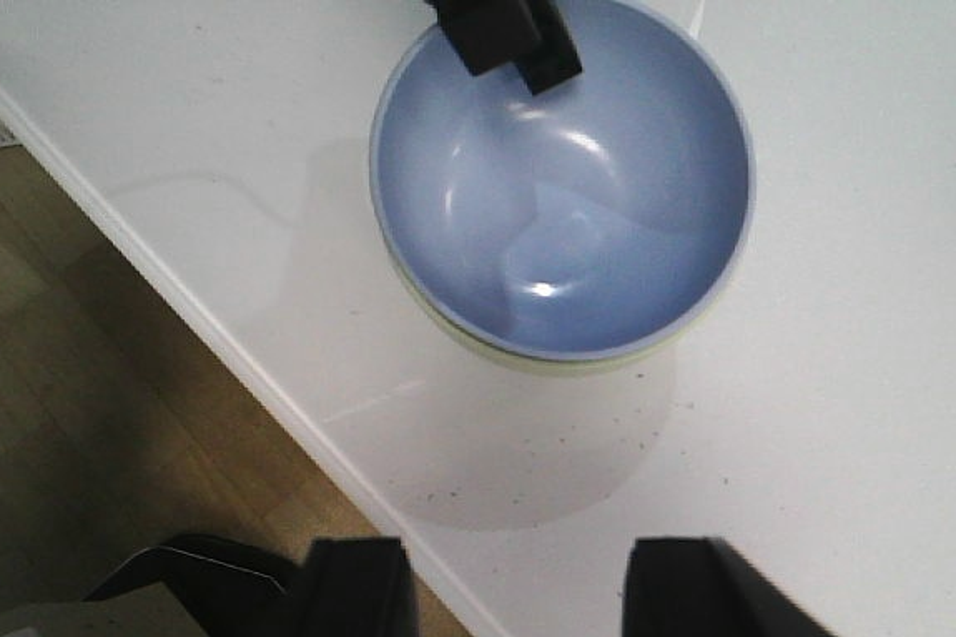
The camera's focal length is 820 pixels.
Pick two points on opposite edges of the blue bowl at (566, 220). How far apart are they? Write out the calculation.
Actual size ≈ 13.4 cm
Edges: (371, 180), (749, 180)
Size in the image = 749 - 371 = 378 px
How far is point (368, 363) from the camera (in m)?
0.341
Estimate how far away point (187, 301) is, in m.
0.351
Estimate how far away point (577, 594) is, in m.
0.310
